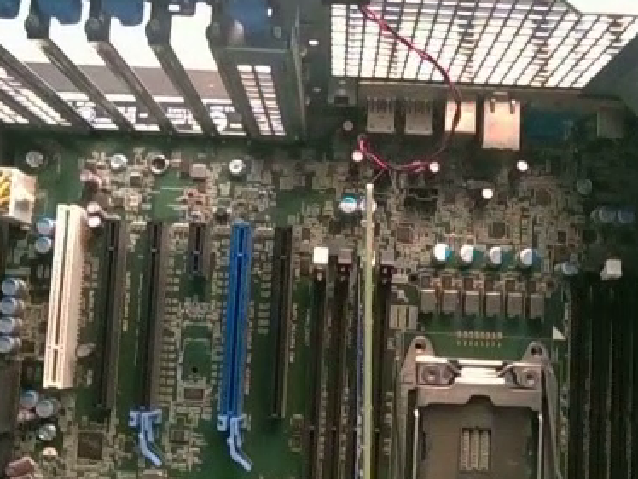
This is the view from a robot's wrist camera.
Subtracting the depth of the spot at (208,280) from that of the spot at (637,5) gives -13 centimeters.
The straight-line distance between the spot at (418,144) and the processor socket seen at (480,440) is 15 centimeters.
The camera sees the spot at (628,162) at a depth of 33 centimeters.
